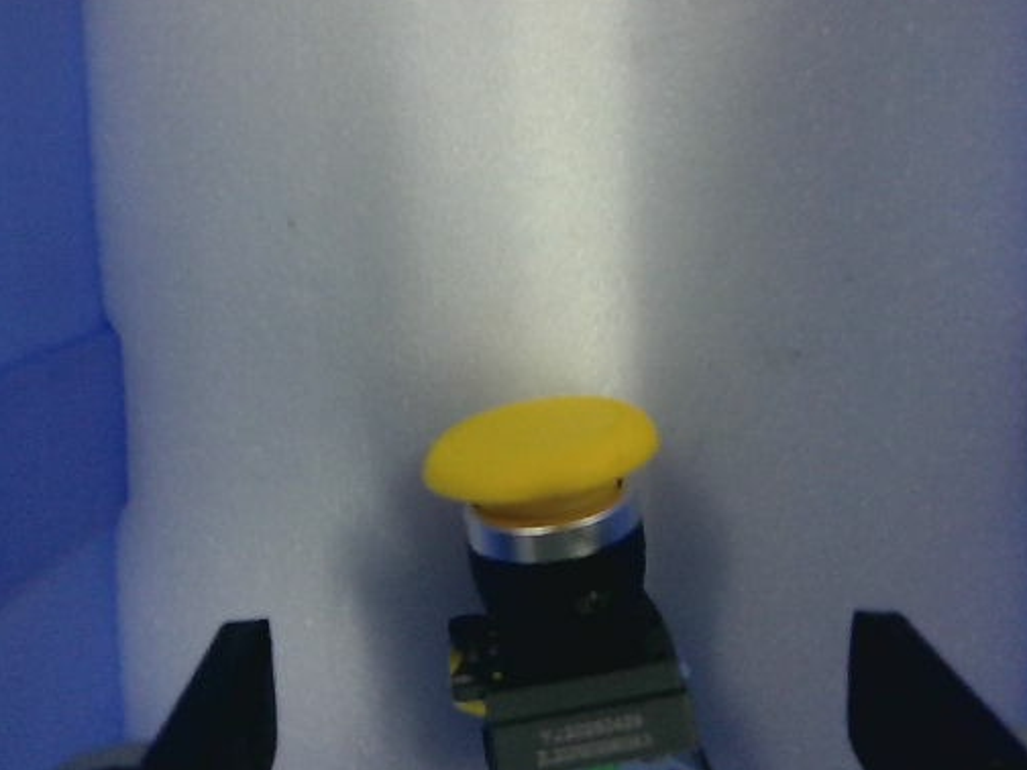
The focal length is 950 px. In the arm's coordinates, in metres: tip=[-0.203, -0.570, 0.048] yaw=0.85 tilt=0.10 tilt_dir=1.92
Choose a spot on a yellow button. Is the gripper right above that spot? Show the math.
Yellow button: at (526, 459)
Going straight down, the gripper lands at: (556, 638)
Gap right in the picture ≈ -0.004 m
Gap up in the picture ≈ 0.031 m
Picture right, in the arm's axes = (cos(yaw), sin(yaw)) = (cos(0.85), sin(0.85)) = (0.660, 0.751)
Picture up, in the arm's axes = (-sin(yaw), cos(yaw)) = (-0.751, 0.660)
Move = gap right × picture right + gap up × picture up = -0.004 × (0.660, 0.751) + 0.031 × (-0.751, 0.660) = (-0.026, 0.017) m
New position = tip + move = (-0.203, -0.570) + (-0.026, 0.017) = (-0.229, -0.553) m
Distance to move = √((-0.026)² + 0.017²) = 0.031 m
Lined up (within 0.02 m)? 0.031 ≥ 0.02, so no
